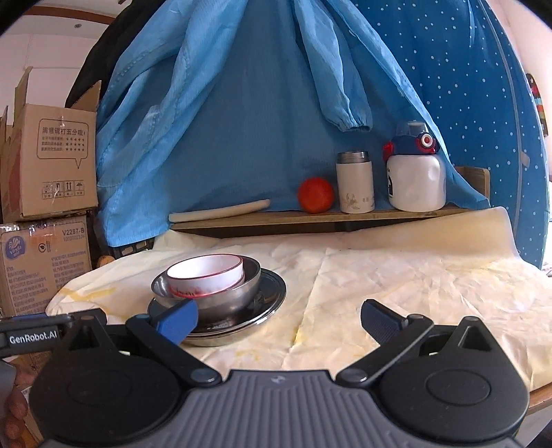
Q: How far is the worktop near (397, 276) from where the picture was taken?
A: 0.330m.
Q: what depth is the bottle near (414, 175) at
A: 0.375m.
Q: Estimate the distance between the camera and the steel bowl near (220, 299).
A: 0.231m.
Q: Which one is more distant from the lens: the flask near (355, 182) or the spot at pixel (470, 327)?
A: The flask near (355, 182).
